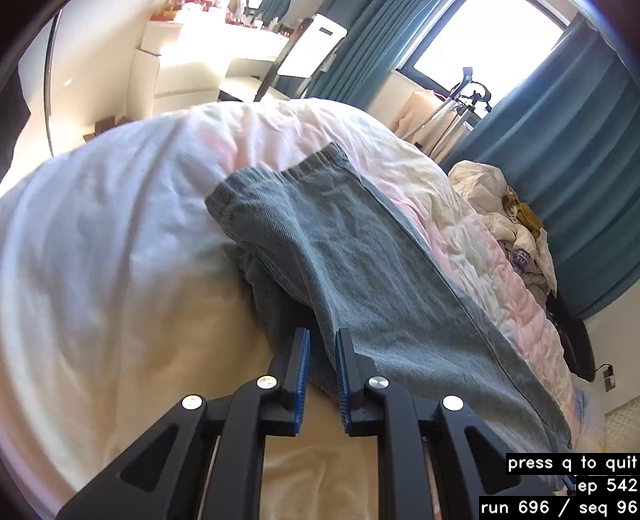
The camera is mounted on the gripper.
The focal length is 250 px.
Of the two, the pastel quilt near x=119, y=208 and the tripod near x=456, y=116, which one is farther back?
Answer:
The tripod
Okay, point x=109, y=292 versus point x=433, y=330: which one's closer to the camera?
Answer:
Point x=109, y=292
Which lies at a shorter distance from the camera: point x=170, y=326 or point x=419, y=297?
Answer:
Point x=170, y=326
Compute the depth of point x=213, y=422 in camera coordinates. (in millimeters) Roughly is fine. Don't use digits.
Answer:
Sixty-two millimetres
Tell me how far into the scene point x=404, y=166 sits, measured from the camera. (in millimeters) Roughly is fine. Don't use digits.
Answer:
Four hundred forty-six millimetres
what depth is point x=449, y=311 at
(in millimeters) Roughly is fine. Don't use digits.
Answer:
Two hundred forty-seven millimetres
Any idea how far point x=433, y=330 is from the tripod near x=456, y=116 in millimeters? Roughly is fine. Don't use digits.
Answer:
One thousand two hundred eighty-two millimetres
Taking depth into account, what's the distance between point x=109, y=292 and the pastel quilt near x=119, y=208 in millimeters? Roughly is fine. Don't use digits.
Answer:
Seventy-one millimetres
